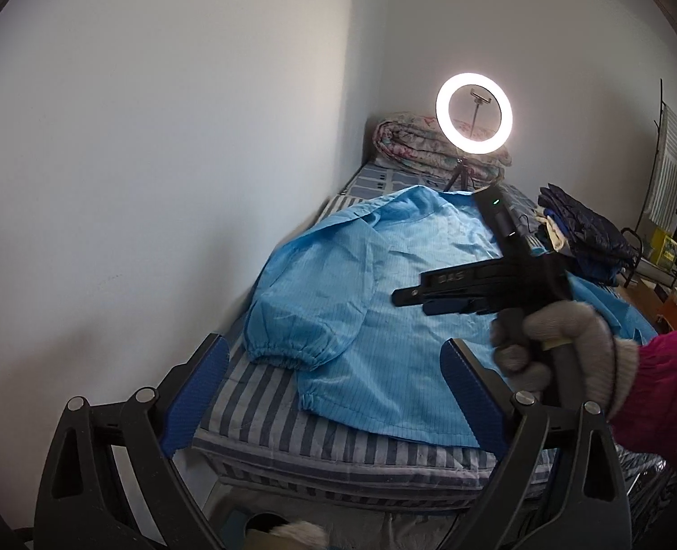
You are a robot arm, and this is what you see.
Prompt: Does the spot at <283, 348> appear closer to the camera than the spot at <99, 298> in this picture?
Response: nope

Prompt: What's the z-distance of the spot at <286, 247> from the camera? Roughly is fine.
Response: 51cm

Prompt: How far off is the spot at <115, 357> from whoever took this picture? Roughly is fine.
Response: 17cm

